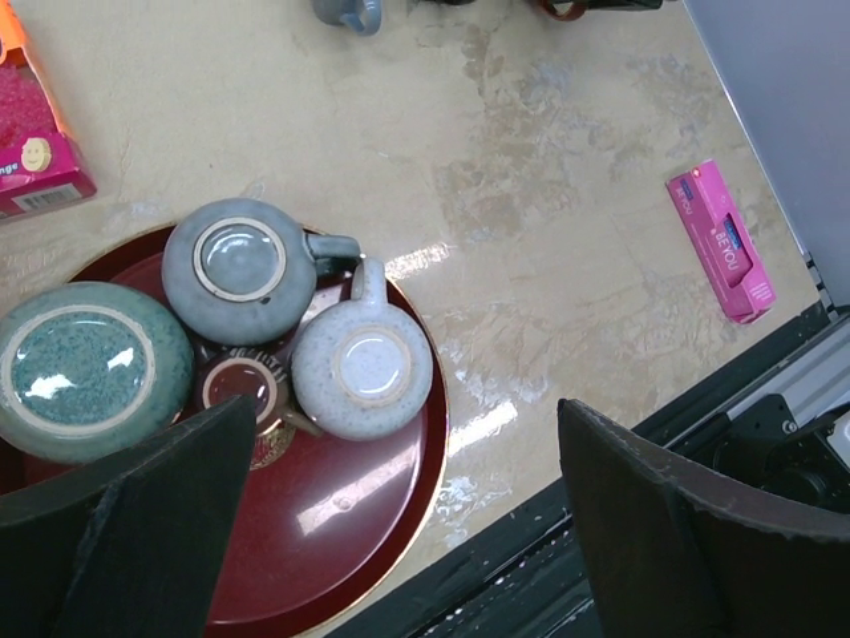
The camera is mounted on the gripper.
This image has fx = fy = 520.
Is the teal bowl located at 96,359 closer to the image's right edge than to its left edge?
No

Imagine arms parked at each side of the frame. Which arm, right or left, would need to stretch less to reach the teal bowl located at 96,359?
Left

